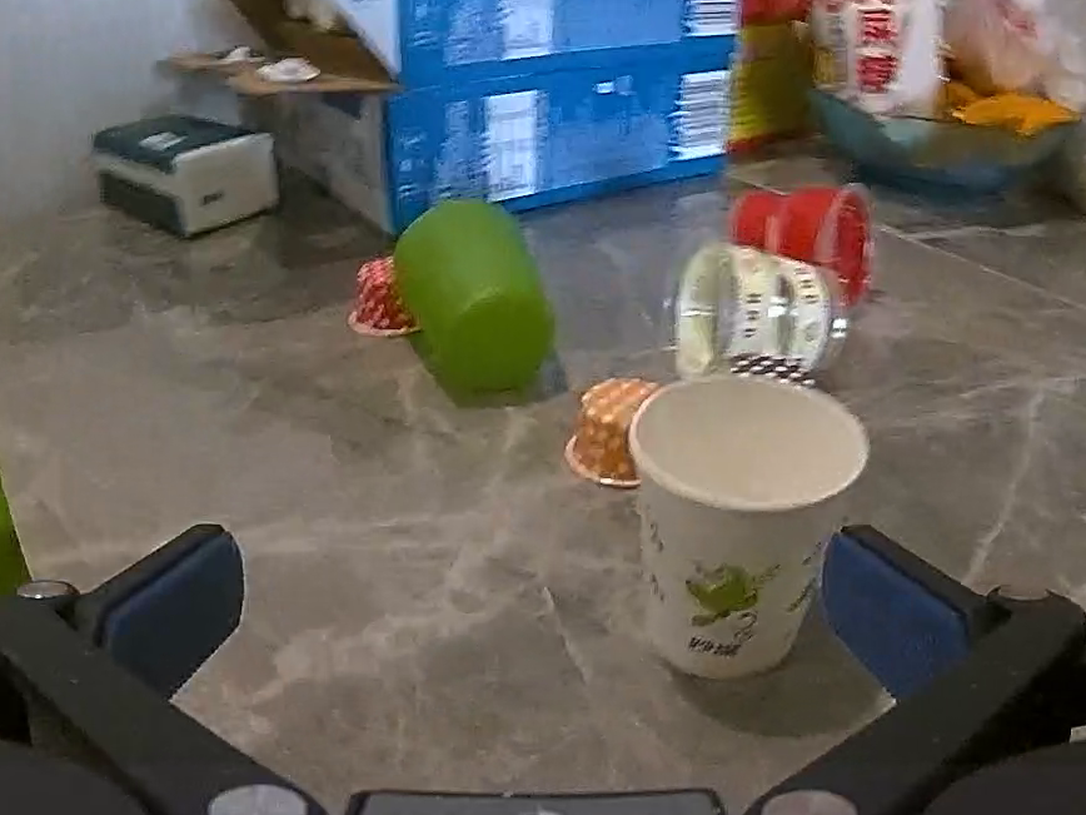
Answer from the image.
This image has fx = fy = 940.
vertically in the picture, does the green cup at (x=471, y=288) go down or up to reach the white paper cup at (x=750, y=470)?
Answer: down
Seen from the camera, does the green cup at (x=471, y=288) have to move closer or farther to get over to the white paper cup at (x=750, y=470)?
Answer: closer
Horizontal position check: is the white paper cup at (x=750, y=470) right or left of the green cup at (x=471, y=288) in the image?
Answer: right
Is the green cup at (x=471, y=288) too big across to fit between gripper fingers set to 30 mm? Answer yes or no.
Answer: yes
